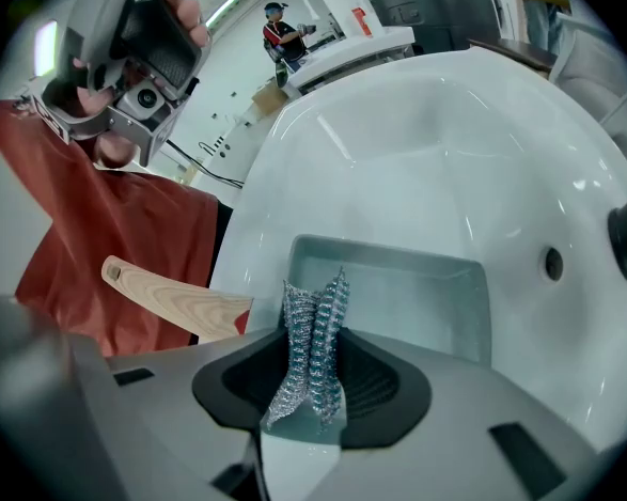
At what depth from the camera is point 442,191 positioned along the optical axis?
0.542 ft

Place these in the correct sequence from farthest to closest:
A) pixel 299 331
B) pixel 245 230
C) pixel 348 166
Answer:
pixel 348 166, pixel 245 230, pixel 299 331

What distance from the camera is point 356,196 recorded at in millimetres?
221

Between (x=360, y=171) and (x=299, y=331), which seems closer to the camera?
(x=299, y=331)

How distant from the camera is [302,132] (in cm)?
23.0

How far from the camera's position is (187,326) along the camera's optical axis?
0.330ft

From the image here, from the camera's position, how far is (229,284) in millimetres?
161

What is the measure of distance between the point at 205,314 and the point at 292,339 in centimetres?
6.9

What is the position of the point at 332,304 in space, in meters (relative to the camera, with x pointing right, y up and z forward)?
(0.012, -0.034, 0.097)

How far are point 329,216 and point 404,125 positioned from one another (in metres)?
0.180

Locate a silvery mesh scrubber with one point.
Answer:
(316,307)

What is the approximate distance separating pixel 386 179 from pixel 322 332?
0.712ft

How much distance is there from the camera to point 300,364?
8.8 cm

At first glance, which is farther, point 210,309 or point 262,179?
point 262,179

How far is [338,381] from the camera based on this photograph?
88mm

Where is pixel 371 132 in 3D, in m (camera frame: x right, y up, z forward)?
(0.088, 0.183, 0.210)

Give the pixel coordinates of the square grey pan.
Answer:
[413,288]

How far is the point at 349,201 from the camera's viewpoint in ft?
0.725

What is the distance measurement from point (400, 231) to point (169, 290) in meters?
0.238
